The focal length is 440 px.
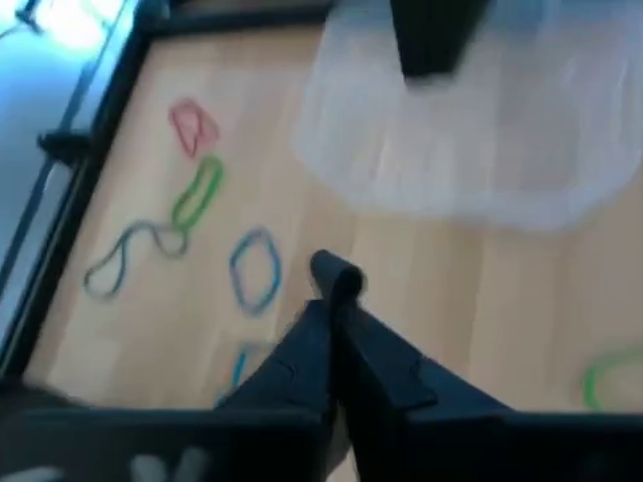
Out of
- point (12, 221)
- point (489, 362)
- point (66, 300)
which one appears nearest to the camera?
point (489, 362)

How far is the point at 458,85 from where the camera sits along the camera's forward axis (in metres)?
0.362

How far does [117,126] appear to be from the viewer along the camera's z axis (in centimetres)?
46.0

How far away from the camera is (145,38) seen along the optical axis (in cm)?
49.0

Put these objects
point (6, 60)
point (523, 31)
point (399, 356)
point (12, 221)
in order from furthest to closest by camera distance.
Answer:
point (6, 60)
point (12, 221)
point (523, 31)
point (399, 356)

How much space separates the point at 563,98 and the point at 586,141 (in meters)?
0.039

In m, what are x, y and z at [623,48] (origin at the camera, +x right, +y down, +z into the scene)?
(0.217, -0.139, 0.331)

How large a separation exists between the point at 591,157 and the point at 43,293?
475 millimetres

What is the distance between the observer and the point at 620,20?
33.5 centimetres

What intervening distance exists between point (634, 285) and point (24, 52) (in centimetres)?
273.3

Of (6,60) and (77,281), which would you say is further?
(6,60)

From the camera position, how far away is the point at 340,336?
3.41 inches

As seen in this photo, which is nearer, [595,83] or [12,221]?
[595,83]

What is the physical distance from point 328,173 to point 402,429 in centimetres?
31.8

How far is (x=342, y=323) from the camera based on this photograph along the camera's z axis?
0.091 meters

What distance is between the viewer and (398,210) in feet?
1.113

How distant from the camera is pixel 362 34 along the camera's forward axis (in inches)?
16.12

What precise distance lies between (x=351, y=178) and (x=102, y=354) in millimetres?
266

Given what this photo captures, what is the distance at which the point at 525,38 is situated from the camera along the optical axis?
35.9 cm

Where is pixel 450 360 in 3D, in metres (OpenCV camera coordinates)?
(0.084, 0.079, 0.293)

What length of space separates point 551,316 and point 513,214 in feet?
0.240

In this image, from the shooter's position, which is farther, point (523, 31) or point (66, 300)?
point (66, 300)

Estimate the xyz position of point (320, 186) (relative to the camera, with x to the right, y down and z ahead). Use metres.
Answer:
(-0.002, -0.045, 0.365)
